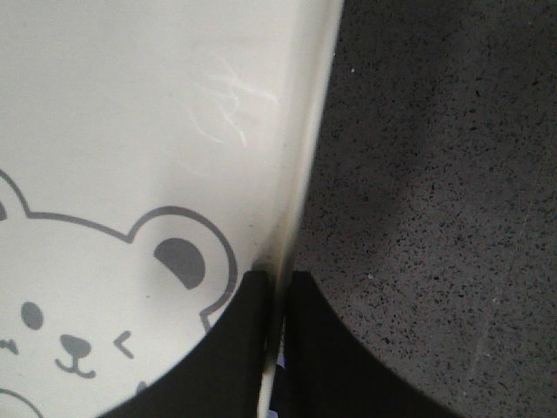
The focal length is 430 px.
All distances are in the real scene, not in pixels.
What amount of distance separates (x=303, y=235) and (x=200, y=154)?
16.0 cm

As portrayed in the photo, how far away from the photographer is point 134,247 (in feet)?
0.46

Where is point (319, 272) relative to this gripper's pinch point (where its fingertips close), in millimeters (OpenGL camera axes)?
(26, -19, -155)

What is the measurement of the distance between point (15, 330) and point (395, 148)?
0.715ft

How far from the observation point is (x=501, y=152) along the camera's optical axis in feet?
0.85

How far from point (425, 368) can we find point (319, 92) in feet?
0.68

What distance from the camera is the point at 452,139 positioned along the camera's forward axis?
0.27 m

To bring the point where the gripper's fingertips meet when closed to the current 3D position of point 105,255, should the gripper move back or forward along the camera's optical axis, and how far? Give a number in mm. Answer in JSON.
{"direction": "forward", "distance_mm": 22}

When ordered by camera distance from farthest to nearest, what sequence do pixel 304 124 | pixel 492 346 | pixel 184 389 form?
pixel 492 346 → pixel 304 124 → pixel 184 389

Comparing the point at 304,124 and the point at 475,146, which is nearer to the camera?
the point at 304,124

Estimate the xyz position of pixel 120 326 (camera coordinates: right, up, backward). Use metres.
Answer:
(-0.053, -0.044, -0.144)

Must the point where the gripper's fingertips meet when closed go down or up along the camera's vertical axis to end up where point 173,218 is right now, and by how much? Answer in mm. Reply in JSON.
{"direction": "up", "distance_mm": 23}

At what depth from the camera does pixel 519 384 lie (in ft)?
0.83

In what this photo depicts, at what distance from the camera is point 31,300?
6.04 inches

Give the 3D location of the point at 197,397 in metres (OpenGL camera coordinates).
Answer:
(-0.012, -0.029, -0.062)

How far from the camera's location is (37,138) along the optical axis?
5.49 inches

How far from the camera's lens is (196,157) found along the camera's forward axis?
12.8 centimetres

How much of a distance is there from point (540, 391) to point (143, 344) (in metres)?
0.23

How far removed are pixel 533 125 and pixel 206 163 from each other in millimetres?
218

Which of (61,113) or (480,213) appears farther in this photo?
(480,213)

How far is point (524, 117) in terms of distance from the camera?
0.26 m

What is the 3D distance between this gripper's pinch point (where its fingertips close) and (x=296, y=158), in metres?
0.04

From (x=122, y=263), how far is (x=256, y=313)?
0.224ft

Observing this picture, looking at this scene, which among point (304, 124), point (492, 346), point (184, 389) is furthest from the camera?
point (492, 346)

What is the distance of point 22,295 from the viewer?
15.5 centimetres

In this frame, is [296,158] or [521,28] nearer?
[296,158]

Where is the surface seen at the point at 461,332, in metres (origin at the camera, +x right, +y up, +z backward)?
(0.109, -0.082, -0.260)
